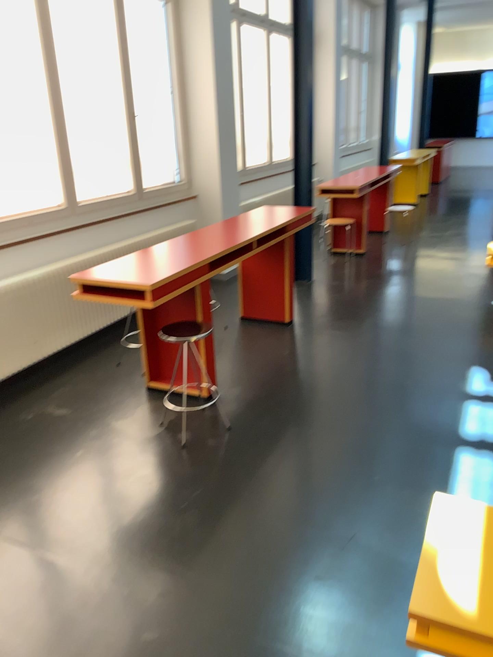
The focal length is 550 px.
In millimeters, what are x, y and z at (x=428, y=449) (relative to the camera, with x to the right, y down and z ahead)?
(924, 644, 2750)

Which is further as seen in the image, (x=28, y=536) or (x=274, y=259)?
(x=274, y=259)

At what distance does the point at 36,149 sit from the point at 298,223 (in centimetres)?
202

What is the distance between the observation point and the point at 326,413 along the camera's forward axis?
313 cm

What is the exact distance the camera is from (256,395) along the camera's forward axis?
3367 mm

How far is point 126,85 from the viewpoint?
462 centimetres

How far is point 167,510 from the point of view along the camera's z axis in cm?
239

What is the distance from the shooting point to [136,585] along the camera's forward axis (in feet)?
6.57

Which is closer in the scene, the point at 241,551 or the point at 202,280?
the point at 241,551

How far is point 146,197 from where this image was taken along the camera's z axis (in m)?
4.97

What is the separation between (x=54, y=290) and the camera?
12.6 ft

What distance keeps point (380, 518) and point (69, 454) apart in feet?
5.18

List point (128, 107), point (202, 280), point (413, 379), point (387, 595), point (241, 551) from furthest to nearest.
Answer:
point (128, 107) → point (413, 379) → point (202, 280) → point (241, 551) → point (387, 595)

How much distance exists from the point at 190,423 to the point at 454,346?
207cm

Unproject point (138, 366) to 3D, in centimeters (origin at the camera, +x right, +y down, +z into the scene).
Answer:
(-75, 32, 382)

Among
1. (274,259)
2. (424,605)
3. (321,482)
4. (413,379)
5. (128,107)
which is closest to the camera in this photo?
(424,605)

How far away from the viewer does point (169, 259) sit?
9.94ft

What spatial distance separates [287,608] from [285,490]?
65 cm

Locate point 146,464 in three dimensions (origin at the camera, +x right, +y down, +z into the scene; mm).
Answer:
(-494, 715, 2723)

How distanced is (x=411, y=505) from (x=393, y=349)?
1.75 metres

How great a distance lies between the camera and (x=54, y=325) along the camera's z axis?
12.8ft

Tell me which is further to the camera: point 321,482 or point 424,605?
point 321,482

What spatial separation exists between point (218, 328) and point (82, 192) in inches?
63.2
